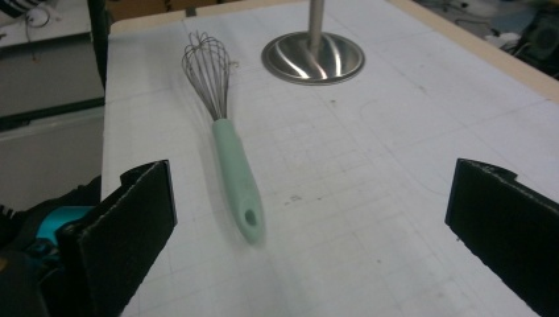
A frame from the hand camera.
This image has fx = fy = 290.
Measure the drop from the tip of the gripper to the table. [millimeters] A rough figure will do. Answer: Approximately 124 millimetres
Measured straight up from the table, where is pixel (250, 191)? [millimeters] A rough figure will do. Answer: Approximately 18 millimetres
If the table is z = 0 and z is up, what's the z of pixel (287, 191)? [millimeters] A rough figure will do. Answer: Approximately 0 millimetres
